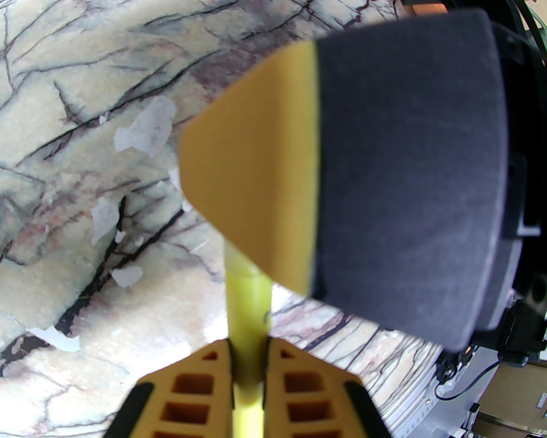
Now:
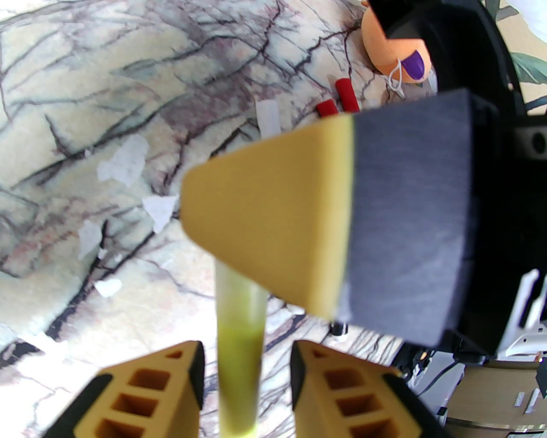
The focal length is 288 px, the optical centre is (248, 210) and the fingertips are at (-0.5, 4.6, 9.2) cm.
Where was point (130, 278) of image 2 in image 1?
[154, 265]
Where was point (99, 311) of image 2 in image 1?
[116, 303]
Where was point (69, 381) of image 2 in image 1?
[83, 379]
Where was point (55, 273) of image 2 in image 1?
[65, 260]
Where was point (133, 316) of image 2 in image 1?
[156, 309]
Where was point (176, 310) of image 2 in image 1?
[209, 303]
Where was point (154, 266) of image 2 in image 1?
[182, 251]
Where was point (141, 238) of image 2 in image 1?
[167, 218]
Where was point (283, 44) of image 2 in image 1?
[330, 1]
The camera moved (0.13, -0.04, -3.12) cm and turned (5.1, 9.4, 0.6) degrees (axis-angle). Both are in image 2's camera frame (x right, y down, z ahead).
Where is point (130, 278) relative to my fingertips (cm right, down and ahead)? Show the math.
Match in image 1: (154, 265)
Lens distortion: too large to triangulate
Depth ≈ 15.2 cm
Right of the camera ≈ -6.8 cm
Down from the camera ≈ 3.9 cm
From the fingertips = (right, down, depth) - fingertips = (-6.8, 3.9, 15.2) - (-0.5, 4.6, 9.2) = (-6.3, -0.7, 6.0) cm
Between the fingers? no
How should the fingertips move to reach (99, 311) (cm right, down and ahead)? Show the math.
Match in image 1: (116, 303)
Lens distortion: too large to triangulate
Depth ≈ 14.0 cm
Right of the camera ≈ -8.6 cm
Down from the camera ≈ 5.8 cm
From the fingertips = (right, down, depth) - fingertips = (-8.6, 5.8, 14.0) - (-0.5, 4.6, 9.2) = (-8.1, 1.2, 4.8) cm
Between the fingers? no
